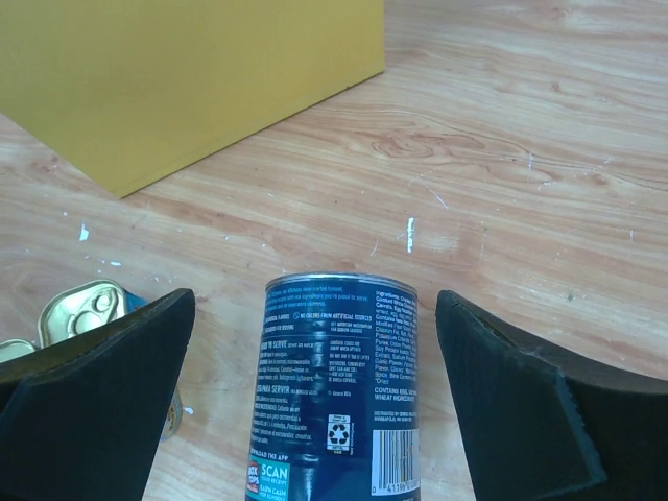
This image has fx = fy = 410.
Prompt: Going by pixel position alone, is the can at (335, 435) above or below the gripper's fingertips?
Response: below

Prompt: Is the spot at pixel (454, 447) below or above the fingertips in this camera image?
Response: below

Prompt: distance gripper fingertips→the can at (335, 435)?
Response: 5.6 cm

